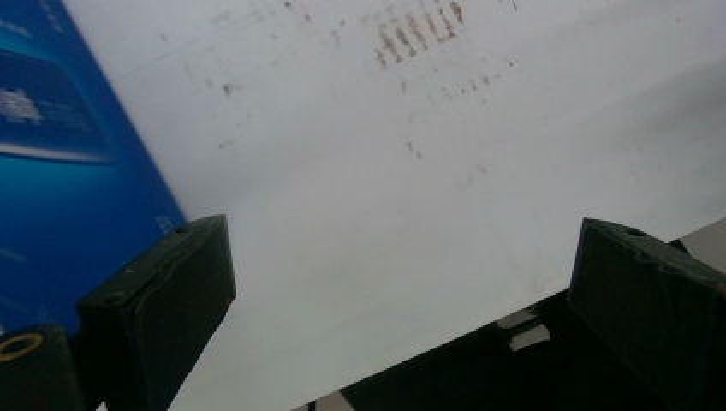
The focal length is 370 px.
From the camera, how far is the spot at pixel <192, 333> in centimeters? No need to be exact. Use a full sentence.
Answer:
The distance between the camera and the spot at pixel <192, 333> comes out to 8 centimetres.
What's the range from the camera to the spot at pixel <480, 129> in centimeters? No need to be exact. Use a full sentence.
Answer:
Seen from the camera, the spot at pixel <480, 129> lies at a depth of 29 centimetres.
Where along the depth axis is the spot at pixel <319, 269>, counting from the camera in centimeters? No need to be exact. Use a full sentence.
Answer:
Measured from the camera, the spot at pixel <319, 269> is 30 centimetres away.
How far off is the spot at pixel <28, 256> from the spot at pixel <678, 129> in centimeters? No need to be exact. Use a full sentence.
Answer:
The Euclidean distance from the spot at pixel <678, 129> to the spot at pixel <28, 256> measures 42 centimetres.
